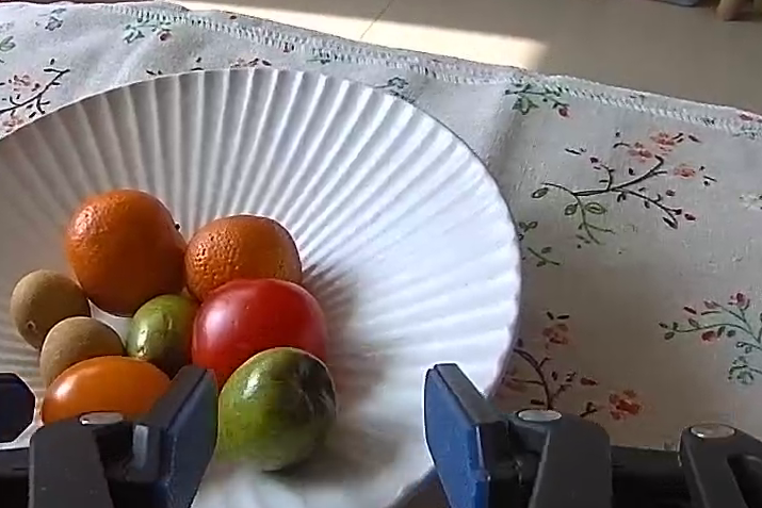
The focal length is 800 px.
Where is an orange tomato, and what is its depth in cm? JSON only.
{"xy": [98, 384], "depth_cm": 19.1}
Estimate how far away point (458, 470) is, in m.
0.10
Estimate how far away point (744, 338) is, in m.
0.23
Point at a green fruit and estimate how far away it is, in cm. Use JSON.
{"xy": [275, 404], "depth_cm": 17.0}
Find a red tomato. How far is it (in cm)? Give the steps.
Pixel: (240, 322)
Edge pixels: (192, 342), (321, 310)
Apparent span = √((321 - 192)² + (342 - 310)²) = 133 px
Actual span ≈ 3.5 cm
Distance from the camera = focal length · actual span / apparent span = 800 · 3.5 / 133 = 21.1 cm
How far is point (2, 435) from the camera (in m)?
0.18
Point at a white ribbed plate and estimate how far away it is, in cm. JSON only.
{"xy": [400, 220], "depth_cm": 24.6}
